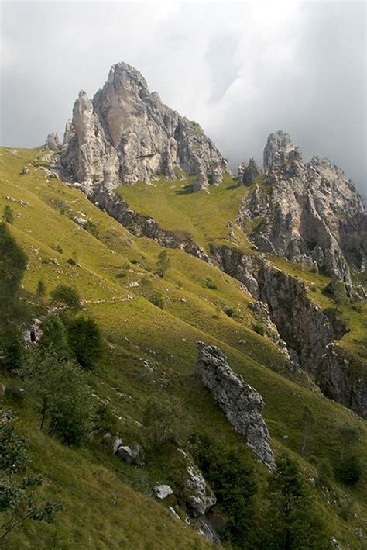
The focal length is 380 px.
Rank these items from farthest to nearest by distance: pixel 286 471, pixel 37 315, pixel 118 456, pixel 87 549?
pixel 37 315 > pixel 286 471 > pixel 118 456 > pixel 87 549

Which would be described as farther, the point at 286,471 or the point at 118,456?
the point at 286,471

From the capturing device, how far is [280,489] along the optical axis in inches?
1593

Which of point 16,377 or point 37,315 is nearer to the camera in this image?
point 16,377

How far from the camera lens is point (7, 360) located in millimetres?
38125

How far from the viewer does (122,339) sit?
7538 cm

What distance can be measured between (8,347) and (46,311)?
29.4 metres

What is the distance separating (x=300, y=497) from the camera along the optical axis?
128 ft

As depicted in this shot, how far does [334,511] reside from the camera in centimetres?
5081

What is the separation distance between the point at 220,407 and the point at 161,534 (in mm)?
36820

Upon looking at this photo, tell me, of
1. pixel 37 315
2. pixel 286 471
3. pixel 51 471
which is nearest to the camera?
pixel 51 471

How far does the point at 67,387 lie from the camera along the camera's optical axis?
2905cm

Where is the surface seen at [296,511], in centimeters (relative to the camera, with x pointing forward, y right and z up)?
(3784, 1127, -2347)

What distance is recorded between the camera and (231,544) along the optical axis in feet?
116

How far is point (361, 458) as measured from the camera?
220 ft

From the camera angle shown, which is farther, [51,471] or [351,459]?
[351,459]

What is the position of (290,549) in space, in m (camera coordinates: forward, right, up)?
(35.94, 10.12, -25.87)

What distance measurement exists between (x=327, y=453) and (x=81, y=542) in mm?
60380

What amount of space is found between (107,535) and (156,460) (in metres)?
16.6

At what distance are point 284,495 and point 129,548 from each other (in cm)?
2403

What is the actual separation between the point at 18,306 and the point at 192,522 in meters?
33.9

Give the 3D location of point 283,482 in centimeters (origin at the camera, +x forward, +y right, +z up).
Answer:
(4019, 1058, -2190)

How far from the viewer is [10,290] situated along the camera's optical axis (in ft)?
168
